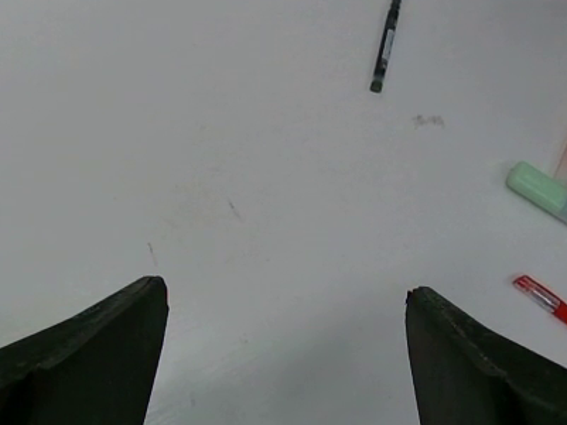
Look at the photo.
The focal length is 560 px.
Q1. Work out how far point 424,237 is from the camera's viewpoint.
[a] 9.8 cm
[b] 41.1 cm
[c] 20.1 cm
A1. b

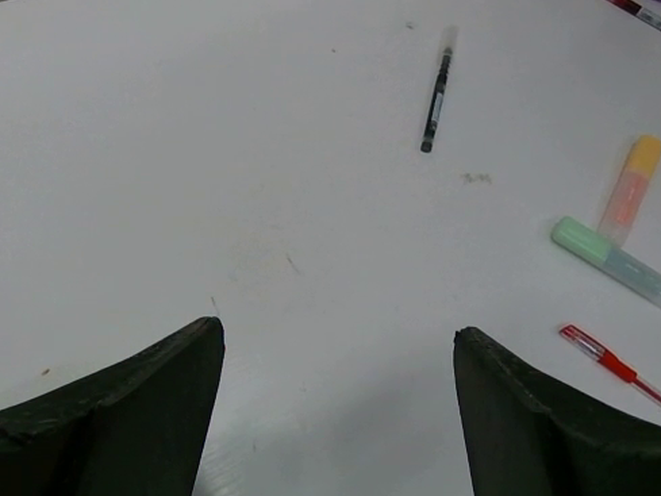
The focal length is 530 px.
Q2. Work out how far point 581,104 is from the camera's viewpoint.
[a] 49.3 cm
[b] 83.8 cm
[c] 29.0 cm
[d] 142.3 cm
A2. a

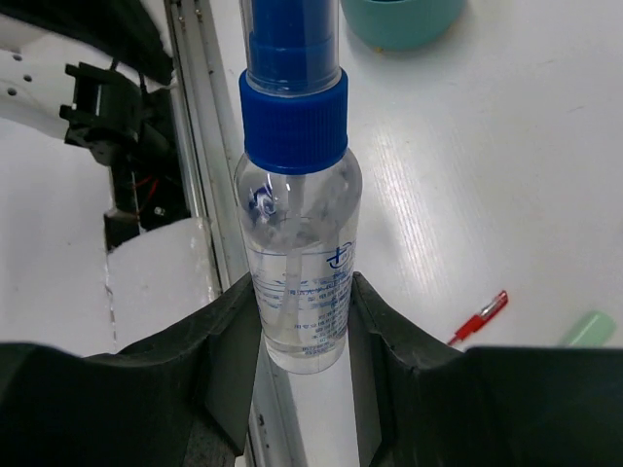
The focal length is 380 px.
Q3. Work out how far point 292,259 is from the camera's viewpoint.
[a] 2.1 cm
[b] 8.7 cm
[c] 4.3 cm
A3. b

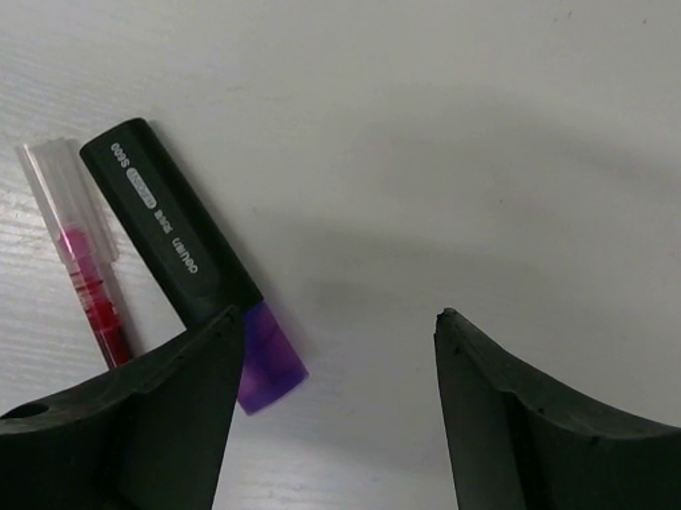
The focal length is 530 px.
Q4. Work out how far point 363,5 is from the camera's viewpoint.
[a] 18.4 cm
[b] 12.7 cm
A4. a

